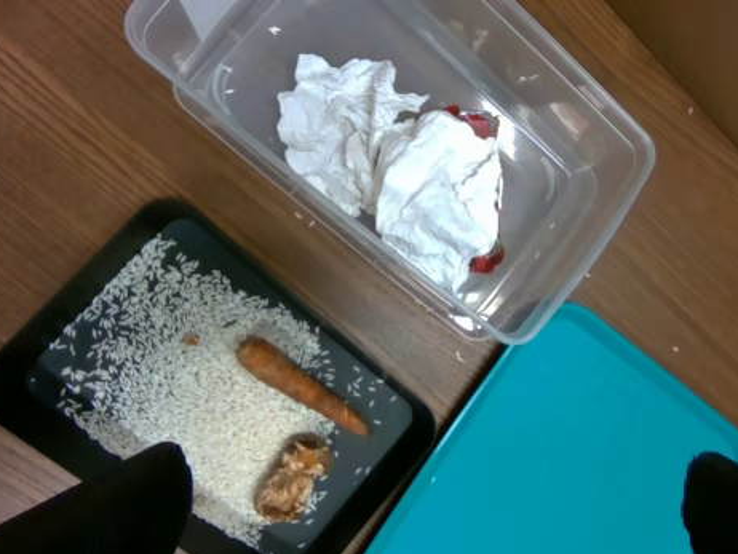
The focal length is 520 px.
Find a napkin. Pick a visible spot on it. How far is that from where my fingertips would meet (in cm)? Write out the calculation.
Where the fingertips would meet: at (435, 473), depth ≈ 9.5 cm
Napkin: at (408, 178), depth ≈ 37.9 cm
Ahead = object depth - fingertip depth = 37.9 - 9.5 = 28.4 cm
Right of the fingertips ≈ -2.3 cm
Down from the fingertips ≈ -11.5 cm
Total distance = √(ahead² + right² + down²) = √(28.4² + (-2.3)² + (-11.5)²) = 30.7 cm
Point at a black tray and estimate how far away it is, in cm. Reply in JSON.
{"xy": [23, 342], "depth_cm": 36.2}
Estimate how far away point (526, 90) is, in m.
0.419
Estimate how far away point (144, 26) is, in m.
0.294
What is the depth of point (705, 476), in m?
0.089
